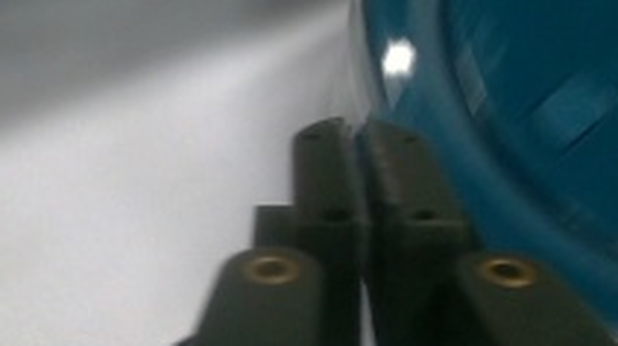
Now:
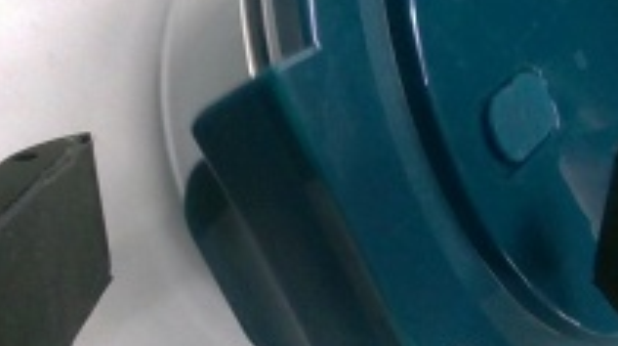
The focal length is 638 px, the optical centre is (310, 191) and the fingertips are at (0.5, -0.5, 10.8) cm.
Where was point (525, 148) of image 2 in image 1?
[577, 130]
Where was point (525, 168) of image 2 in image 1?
[578, 145]
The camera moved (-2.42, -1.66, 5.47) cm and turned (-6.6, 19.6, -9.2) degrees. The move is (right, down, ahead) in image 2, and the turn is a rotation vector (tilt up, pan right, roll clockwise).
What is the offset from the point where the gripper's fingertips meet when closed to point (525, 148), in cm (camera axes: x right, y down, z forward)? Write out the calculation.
Same point in image 1: (577, 130)
Lens distortion: small
Without the rotation = (577, 130) rotated by (6.6, -19.6, 9.2) degrees = (359, 86)
Disparity in x = 359 - 525 = -166 px
Pixels from centre = 359 - 310 = 49 px
Depth = (focal length × move right - pixels from centre × move ahead) / disparity = (638 × (-2.42) - 49 × 5.47) / (-166) = (-1543.96 - 268.03) / (-166) = -1811.99 / (-166) = 10.9 cm
Right of the camera = (x - centre x) × depth / focal length = (525 - 310) × 10.9 / 638 = 3.7 cm
Down from the camera = (y - centre y) × depth / focal length = (148 - 191) × 10.9 / 638 = -0.7 cm
Offset = (right, down, depth) - fingertips = (3.7, -0.7, 10.9) - (0.5, -0.5, 10.8) = (3.2, -0.2, 0.1) cm
Between the fingers? maybe
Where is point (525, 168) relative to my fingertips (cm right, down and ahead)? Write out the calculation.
Same point in image 1: (578, 145)
Lens distortion: small
Without the rotation = (578, 145) rotated by (6.6, -19.6, 9.2) degrees = (357, 100)
Disparity in x = 357 - 525 = -168 px
Pixels from centre = 357 - 310 = 47 px
Depth = (focal length × move right - pixels from centre × move ahead) / disparity = (638 × (-2.42) - 47 × 5.47) / (-168) = (-1543.96 - 257.09) / (-168) = -1801.05 / (-168) = 10.7 cm
Right of the camera = (x - centre x) × depth / focal length = (525 - 310) × 10.7 / 638 = 3.6 cm
Down from the camera = (y - centre y) × depth / focal length = (168 - 191) × 10.7 / 638 = -0.4 cm
Offset = (right, down, depth) - fingertips = (3.6, -0.4, 10.7) - (0.5, -0.5, 10.8) = (3.1, 0.1, -0.1) cm
Between the fingers? maybe
